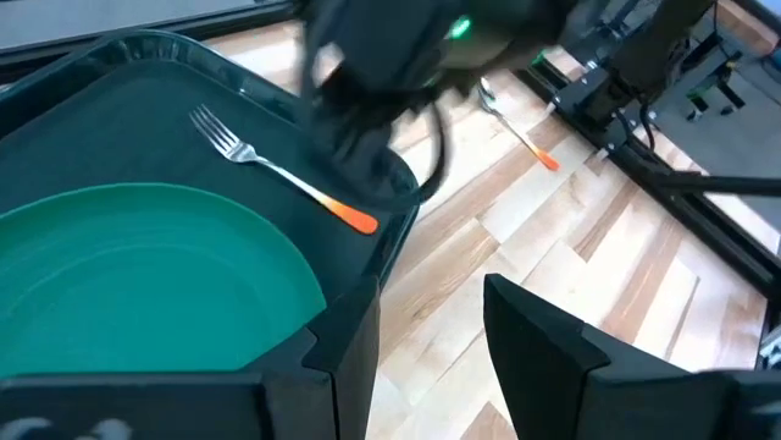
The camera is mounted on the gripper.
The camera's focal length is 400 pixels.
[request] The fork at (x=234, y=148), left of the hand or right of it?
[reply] left
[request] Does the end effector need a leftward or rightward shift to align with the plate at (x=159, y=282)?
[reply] left
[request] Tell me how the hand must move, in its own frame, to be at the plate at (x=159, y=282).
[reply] 186 mm left, then 86 mm down, then 163 mm forward
